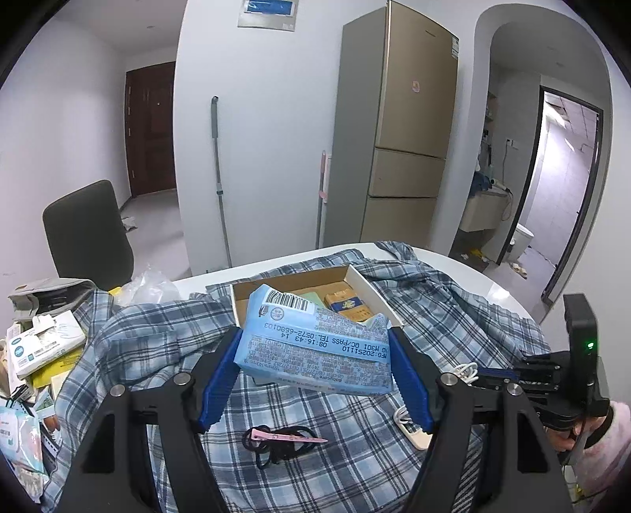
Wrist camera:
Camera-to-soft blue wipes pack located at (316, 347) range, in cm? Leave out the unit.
10.0

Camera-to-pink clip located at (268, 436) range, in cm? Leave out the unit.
22.0

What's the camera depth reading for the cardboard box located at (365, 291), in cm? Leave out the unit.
44.4

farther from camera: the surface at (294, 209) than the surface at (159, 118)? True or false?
false

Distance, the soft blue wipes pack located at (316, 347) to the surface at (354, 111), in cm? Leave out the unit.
131.5

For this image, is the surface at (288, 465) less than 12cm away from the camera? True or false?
false

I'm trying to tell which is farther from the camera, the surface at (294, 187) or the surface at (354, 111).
surface at (294, 187)

